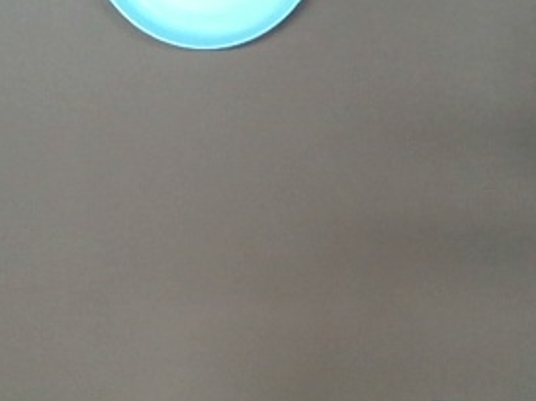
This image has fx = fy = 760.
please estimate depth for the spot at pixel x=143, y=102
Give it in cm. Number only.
62.4
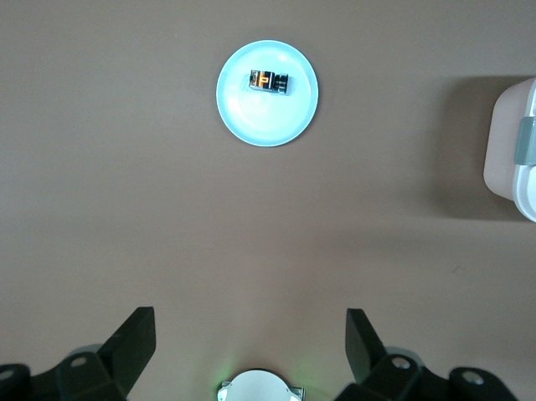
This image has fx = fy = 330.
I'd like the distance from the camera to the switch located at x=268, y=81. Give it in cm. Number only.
56.4
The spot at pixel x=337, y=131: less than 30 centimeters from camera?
Nope.
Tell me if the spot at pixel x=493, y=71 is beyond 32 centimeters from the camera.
Yep.
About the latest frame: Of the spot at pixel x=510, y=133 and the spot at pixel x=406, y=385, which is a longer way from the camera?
spot at pixel x=510, y=133
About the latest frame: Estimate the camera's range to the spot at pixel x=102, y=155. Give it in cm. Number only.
65.4
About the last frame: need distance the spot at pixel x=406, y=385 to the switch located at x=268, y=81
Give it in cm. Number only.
54.2
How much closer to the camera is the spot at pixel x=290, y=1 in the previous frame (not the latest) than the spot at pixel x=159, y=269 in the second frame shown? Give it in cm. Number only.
10.2
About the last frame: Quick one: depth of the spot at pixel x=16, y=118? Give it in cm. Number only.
65.4
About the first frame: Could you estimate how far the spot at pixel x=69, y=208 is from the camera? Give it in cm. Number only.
64.6
